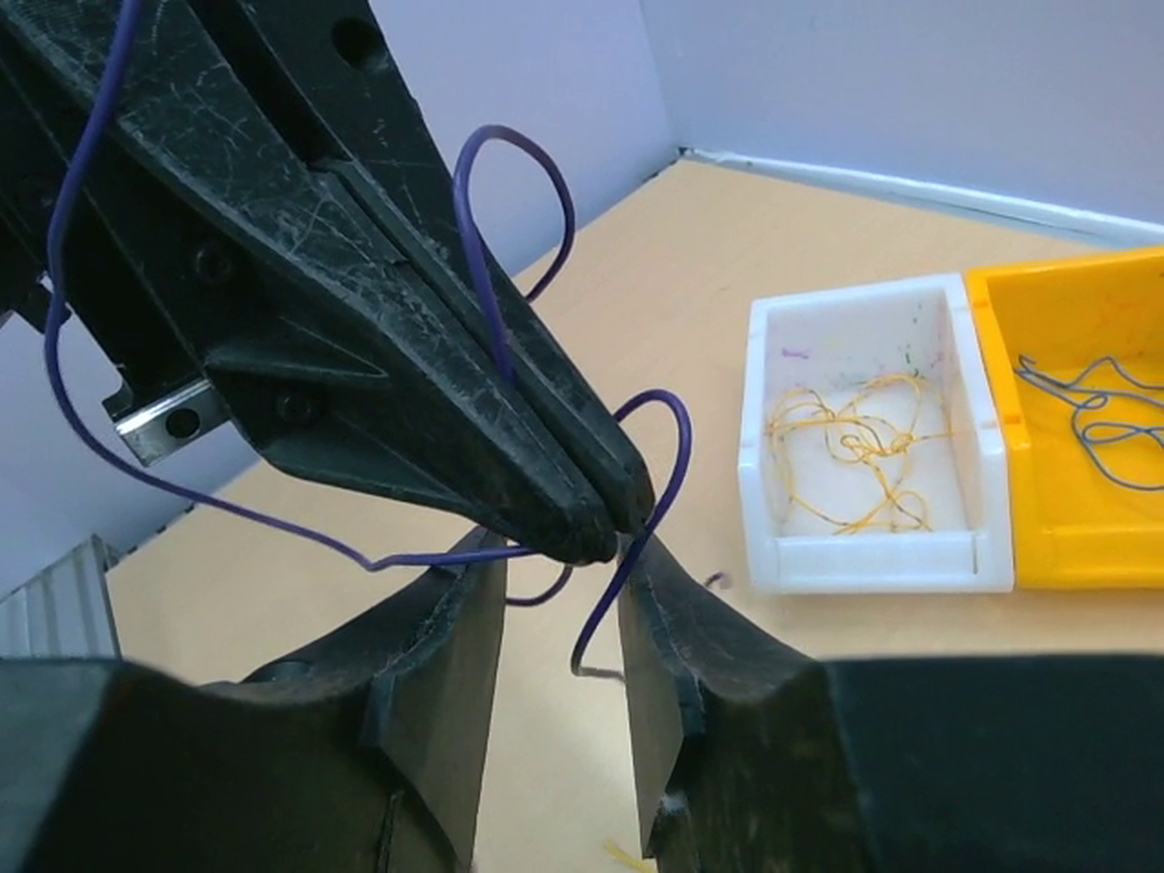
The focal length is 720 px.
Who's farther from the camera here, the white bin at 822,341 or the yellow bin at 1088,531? The white bin is deeper.
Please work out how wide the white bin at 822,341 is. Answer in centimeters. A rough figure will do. Maybe 12 cm.
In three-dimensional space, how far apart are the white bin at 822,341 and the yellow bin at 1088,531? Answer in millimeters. Close to 186 mm.
